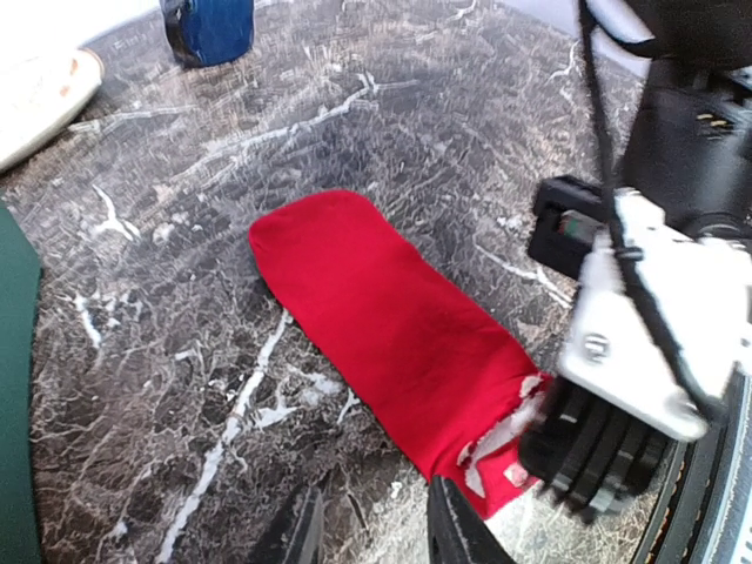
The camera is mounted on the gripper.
**From the camera's view, which way should the gripper move to reach the dark blue mug: left or right?**
Left

**Which side of the frame should the arm head for if it wants to touch the dark blue mug: left or right?**
Left

